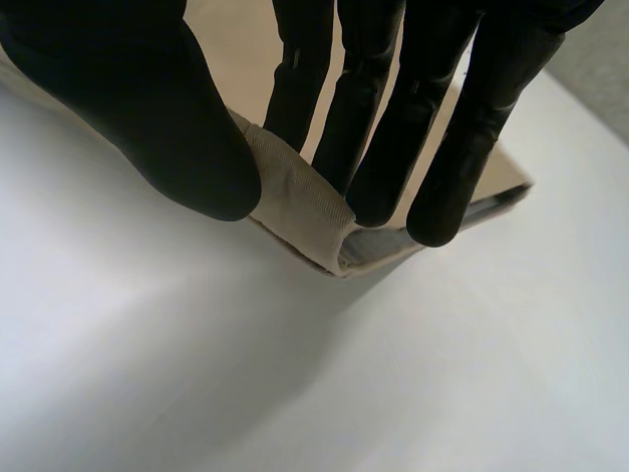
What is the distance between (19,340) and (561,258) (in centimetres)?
41.7

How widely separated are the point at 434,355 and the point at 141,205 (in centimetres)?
20.8

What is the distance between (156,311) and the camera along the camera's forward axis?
20.9cm

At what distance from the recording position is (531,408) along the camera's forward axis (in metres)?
0.267

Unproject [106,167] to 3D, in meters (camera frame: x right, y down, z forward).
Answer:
(-0.127, -0.042, 0.240)

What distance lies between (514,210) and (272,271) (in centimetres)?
26.4

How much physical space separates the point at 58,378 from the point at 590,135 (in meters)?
0.708

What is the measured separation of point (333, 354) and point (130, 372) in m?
0.109

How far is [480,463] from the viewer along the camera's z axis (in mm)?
233

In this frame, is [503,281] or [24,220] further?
[503,281]

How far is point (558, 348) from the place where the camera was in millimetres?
306

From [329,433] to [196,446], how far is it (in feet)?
0.224

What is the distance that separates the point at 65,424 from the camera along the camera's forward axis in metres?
0.173

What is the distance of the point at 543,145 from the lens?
1.642ft

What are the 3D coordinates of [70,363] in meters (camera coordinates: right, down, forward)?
(-0.115, 0.060, 0.184)

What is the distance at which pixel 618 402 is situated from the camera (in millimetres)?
302

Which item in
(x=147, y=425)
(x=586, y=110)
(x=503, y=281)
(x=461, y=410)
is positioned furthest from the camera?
(x=586, y=110)

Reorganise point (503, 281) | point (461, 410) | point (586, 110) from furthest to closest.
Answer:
point (586, 110), point (503, 281), point (461, 410)

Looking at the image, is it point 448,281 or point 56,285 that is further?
point 448,281

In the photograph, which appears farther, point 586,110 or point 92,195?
point 586,110

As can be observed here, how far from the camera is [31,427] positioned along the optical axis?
0.553ft

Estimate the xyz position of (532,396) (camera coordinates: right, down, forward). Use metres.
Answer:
(0.150, 0.111, 0.272)

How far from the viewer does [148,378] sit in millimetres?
192
